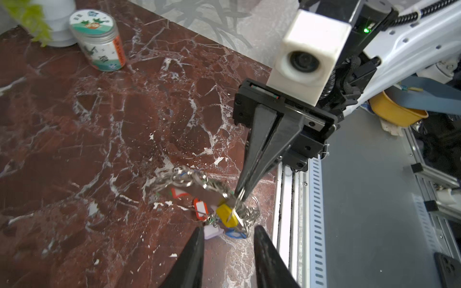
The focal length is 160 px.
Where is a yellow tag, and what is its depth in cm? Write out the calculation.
Pixel: (223, 211)
Endpoints: (220, 206), (234, 226)
Size in pixels = √((234 - 220)² + (226 - 206)²) = 24 px
True size ≈ 1.9 cm
Distance = focal length · true size / size in pixels = 160 · 1.9 / 24 = 12.7 cm
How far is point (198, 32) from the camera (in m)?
0.58
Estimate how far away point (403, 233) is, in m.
0.44
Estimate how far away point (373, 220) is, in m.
0.43
